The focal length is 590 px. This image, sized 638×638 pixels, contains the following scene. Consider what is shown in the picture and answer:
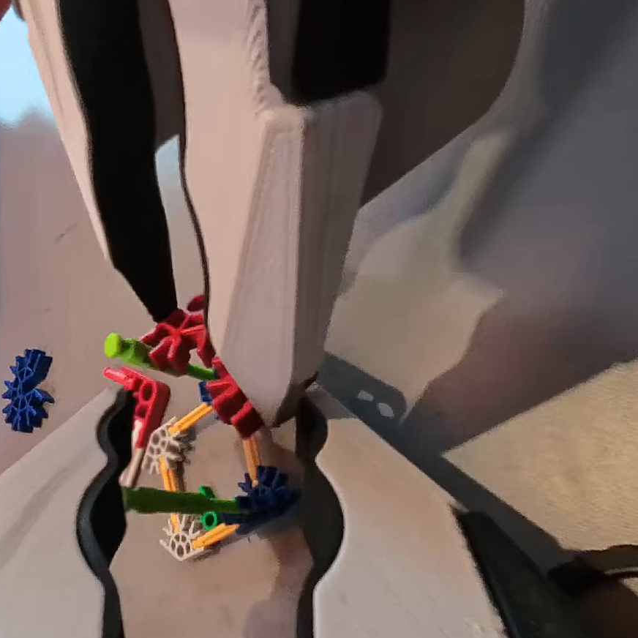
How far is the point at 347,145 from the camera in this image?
8.0 centimetres

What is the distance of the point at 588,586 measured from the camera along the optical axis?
0.363 feet

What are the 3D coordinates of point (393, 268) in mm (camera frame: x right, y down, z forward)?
(17, -10, 160)

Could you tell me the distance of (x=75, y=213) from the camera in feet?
0.878

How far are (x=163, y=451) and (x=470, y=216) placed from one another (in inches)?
4.39

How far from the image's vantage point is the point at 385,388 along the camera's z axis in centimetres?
15.0

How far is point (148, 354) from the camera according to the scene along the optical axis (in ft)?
0.471

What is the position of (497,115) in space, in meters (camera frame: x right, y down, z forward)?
(0.038, -0.043, 0.158)

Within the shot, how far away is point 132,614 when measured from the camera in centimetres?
17.4

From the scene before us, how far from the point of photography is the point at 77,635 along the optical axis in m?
0.062

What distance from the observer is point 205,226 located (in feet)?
0.300

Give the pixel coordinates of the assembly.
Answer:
(199, 482)
